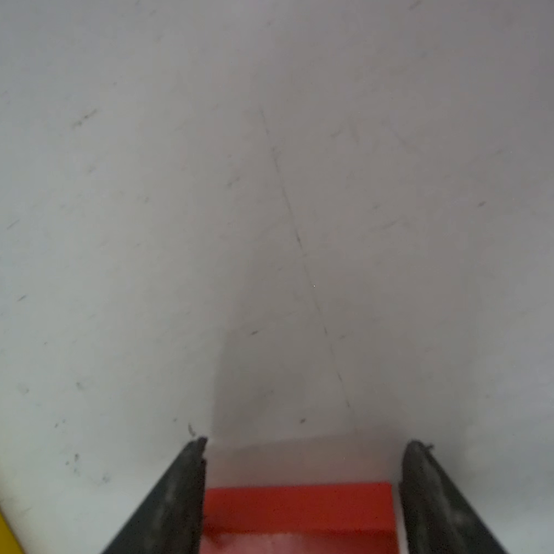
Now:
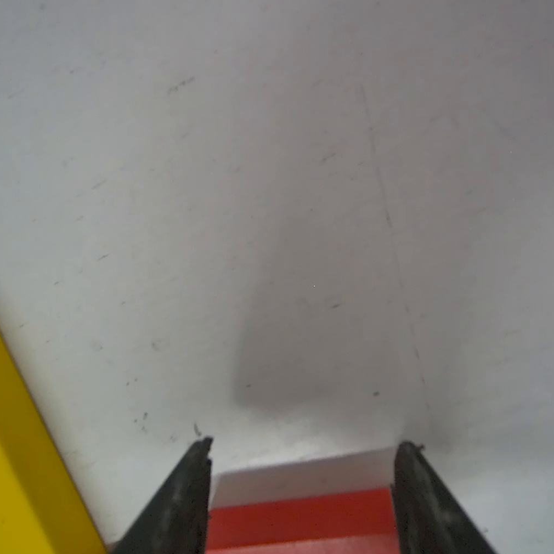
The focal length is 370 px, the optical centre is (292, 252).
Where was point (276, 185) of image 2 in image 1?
[185, 213]
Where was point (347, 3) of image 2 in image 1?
[238, 26]
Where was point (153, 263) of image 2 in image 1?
[71, 300]
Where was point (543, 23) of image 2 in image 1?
[433, 30]
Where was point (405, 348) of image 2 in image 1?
[327, 371]
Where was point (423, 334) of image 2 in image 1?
[344, 356]
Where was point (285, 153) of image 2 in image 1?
[190, 181]
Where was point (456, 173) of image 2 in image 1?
[361, 188]
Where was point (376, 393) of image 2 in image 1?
[303, 420]
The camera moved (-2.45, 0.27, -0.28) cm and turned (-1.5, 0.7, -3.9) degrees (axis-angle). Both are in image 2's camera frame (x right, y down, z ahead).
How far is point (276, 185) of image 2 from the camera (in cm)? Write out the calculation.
Match in image 1: (185, 213)
Lens distortion: small
Corrected for the turn = (185, 213) rotated by (1.5, -0.7, 3.9) degrees = (183, 196)
Shift in x = 183 - 276 = -93 px
Pixels from centre = 183 - 292 = -109 px
Depth = (focal length * move right - pixels from centre * move ahead) / shift = (370 * (-2.45) - (-109) * (-0.28)) / (-93) = (-906.5 - 30.52) / (-93) = -937.02 / (-93) = 10.1 cm
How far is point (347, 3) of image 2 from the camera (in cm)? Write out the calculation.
Match in image 1: (238, 26)
Lens distortion: small, but non-square pixels can throw off triangulation
Estimated depth ~ 9.2 cm
